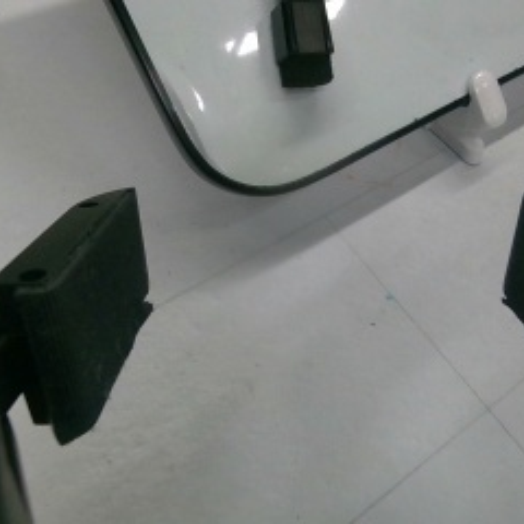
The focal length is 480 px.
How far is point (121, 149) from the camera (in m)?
0.205
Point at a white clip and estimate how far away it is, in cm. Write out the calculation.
Location: (461, 125)
Edge pixels: (452, 147), (502, 89)
Size in pixels = sqrt((502 - 452)**2 + (147 - 89)**2) = 77 px
Real size ~ 3.1 cm
Depth = focal length * real size / size in pixels = 480 * 3.1 / 77 = 19.3 cm
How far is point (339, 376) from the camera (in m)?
0.159
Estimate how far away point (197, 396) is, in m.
0.153
